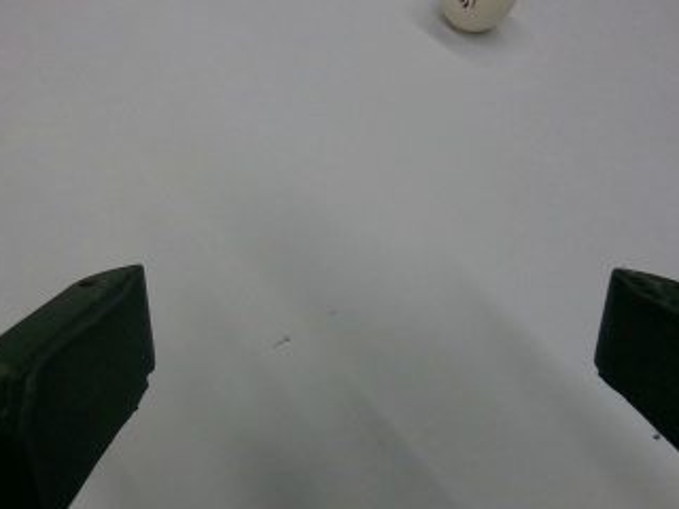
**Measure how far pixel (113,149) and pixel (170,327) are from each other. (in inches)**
3.1

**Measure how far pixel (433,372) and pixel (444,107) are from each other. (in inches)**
5.0

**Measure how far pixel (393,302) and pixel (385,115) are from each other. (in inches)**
3.6

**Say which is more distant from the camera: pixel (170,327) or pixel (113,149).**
pixel (113,149)

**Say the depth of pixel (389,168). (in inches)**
7.5

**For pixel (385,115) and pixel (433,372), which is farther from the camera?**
pixel (385,115)

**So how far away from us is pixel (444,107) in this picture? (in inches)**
8.5

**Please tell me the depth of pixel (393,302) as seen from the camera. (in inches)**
6.3

